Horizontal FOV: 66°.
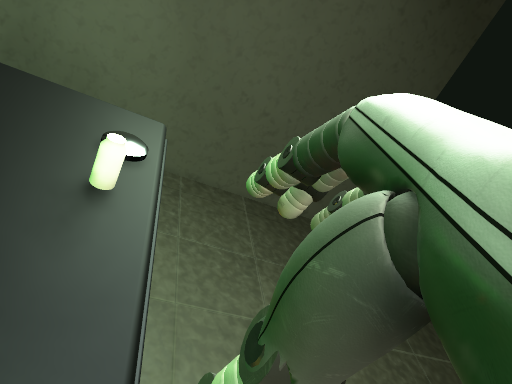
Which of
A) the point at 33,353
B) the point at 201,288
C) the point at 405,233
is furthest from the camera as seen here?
the point at 201,288

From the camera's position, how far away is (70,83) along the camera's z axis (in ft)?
7.099

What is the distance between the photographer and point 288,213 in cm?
20.5

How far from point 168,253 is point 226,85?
102.8 centimetres

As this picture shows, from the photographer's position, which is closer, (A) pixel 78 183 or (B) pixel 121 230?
(B) pixel 121 230

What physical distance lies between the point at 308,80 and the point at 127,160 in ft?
5.483

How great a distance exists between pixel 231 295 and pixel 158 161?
3.489 feet

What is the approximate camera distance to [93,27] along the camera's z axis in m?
2.032

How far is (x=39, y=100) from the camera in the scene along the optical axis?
94.8cm

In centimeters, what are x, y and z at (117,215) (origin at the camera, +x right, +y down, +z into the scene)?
(-25.8, 4.4, 73.2)

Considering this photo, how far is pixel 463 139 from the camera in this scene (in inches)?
2.90

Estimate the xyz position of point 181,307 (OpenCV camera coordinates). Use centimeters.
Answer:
(-31.5, 48.9, 166.4)

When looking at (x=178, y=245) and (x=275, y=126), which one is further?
(x=275, y=126)

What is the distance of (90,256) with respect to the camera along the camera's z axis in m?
0.622

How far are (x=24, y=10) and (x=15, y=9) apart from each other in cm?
4.1

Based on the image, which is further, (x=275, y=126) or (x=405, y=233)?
(x=275, y=126)

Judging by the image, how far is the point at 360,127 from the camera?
108mm

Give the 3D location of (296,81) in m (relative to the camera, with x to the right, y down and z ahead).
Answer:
(0.241, -0.657, 2.336)

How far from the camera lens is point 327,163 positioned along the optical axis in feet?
0.474

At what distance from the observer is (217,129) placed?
7.970 feet

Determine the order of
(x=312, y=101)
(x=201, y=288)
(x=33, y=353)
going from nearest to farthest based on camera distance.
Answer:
1. (x=33, y=353)
2. (x=201, y=288)
3. (x=312, y=101)

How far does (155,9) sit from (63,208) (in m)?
1.668

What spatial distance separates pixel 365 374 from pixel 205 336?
31.47 inches
